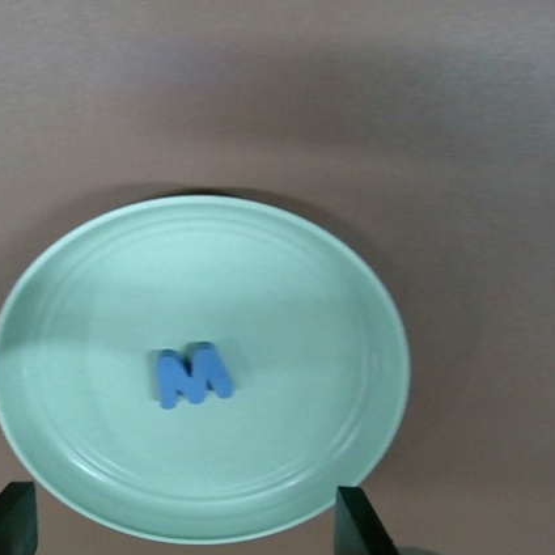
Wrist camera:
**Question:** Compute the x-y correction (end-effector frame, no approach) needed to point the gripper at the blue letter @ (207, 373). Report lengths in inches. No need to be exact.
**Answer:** right 0; up 1

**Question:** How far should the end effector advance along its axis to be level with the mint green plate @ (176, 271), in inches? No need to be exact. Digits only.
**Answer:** 3

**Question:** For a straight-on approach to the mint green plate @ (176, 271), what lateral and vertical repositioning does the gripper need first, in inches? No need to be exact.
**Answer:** left 0; up 3

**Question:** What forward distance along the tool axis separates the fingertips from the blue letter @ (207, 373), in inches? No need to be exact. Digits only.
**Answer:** 4

